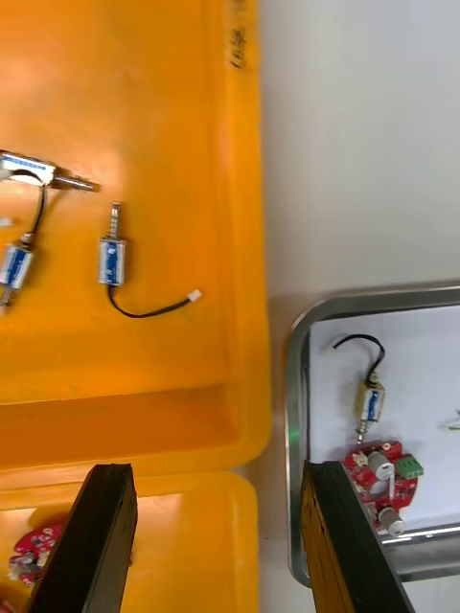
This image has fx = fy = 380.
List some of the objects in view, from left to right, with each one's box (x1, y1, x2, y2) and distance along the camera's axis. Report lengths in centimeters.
- orange plastic bin: [0, 0, 270, 613]; 23.1 cm
- red circuit board: [10, 525, 62, 586]; 29.4 cm
- small solenoid with wire: [99, 202, 201, 319]; 23.7 cm
- metal tray: [285, 284, 460, 587]; 32.5 cm
- small solenoid with wire: [333, 334, 386, 444]; 28.1 cm
- red circuit board: [343, 441, 418, 530]; 29.5 cm

